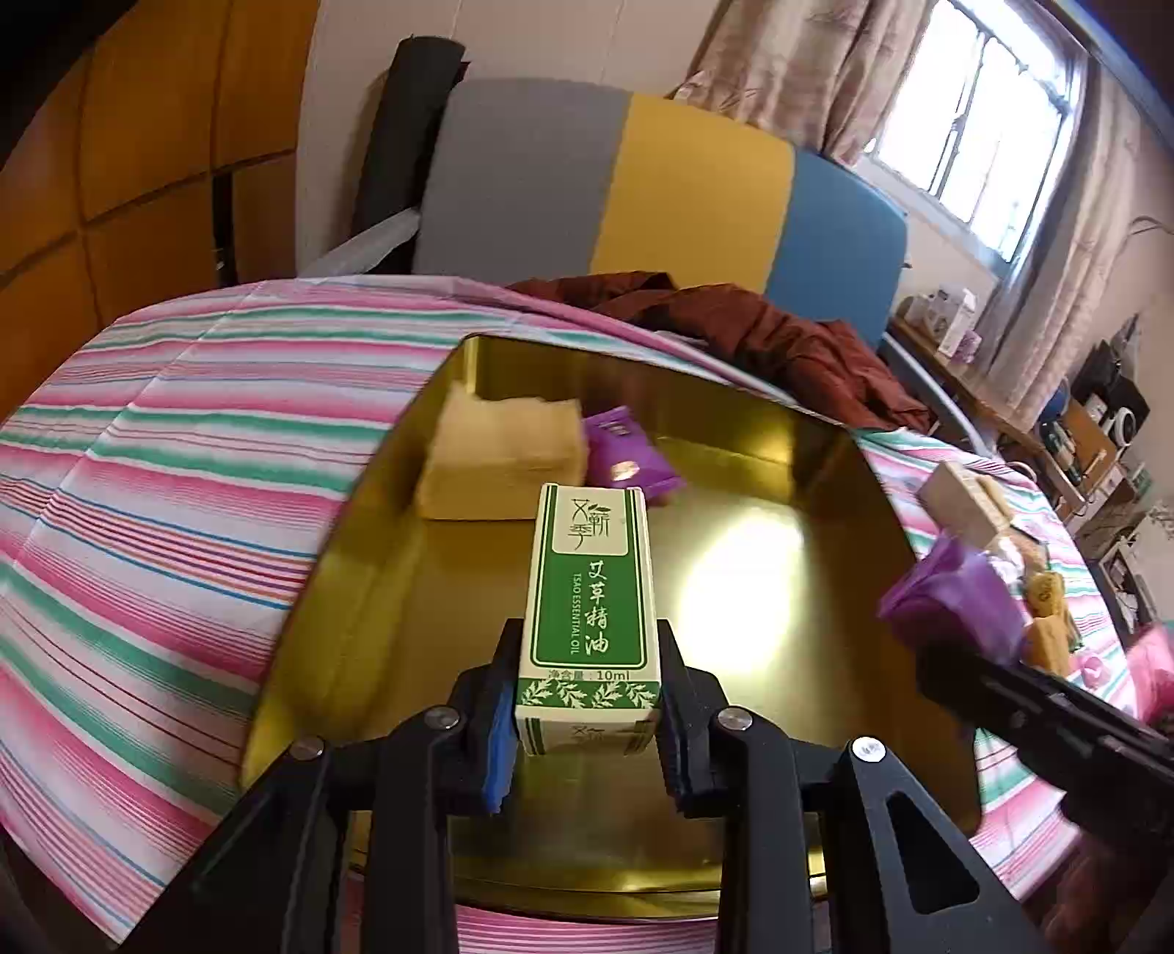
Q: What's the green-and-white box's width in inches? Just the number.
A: 1.2
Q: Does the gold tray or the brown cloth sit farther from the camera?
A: brown cloth
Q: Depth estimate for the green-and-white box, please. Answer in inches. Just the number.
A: 3.6
